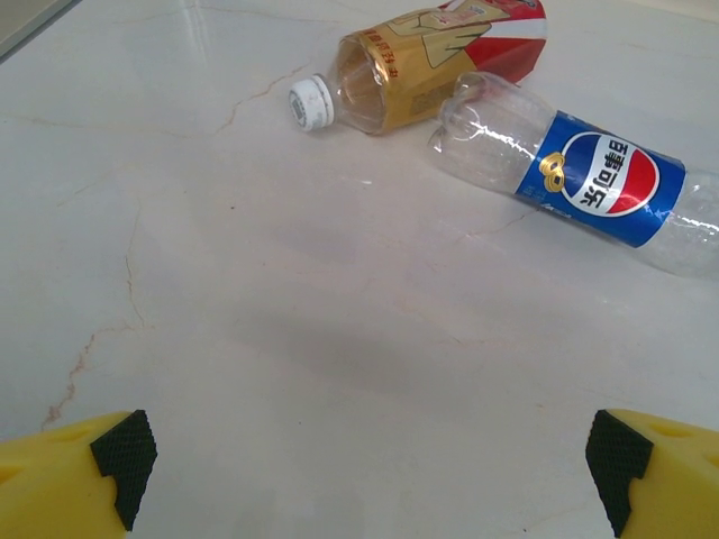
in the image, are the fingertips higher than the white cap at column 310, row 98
No.
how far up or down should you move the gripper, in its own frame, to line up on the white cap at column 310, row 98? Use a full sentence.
The up/down move of the end effector in its own frame that lines it up with the white cap at column 310, row 98 is 2.0in up.
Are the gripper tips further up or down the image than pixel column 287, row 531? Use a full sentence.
The gripper tips are further up in the image.
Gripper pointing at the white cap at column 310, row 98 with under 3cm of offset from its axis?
no
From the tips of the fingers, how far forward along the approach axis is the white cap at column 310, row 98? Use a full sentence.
The remaining forward travel before the fingers are even with the white cap at column 310, row 98 is 8.4in.
